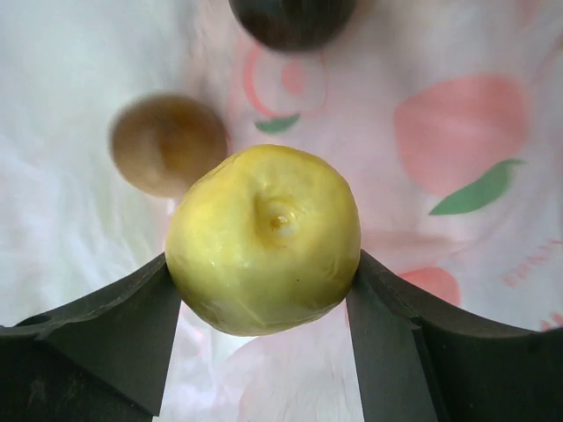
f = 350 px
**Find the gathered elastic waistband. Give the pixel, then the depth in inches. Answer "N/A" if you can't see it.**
N/A

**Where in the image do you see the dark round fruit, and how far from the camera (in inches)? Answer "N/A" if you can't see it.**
(295,18), 6 inches

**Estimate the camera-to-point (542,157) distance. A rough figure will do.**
The camera sees point (542,157) at a depth of 7 inches.

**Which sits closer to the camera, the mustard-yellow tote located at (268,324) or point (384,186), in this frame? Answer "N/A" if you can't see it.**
N/A

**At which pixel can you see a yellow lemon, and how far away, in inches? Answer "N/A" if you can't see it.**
(264,237), 4 inches

